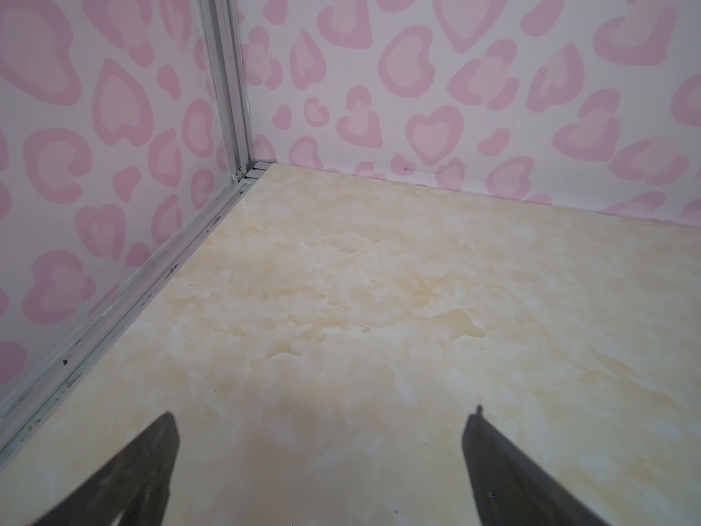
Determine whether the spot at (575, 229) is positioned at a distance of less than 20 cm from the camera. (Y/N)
N
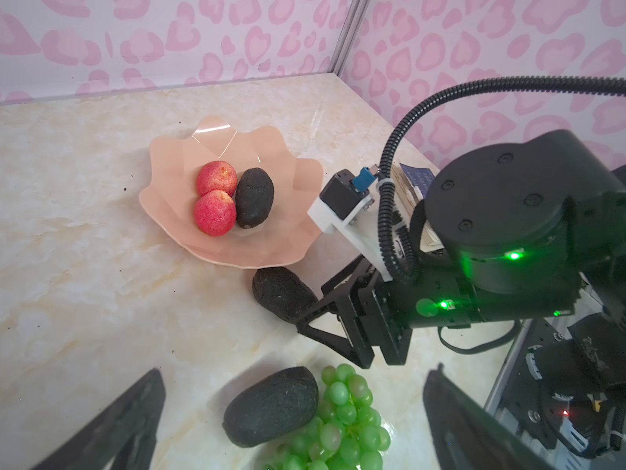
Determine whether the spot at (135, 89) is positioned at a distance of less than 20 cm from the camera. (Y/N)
N
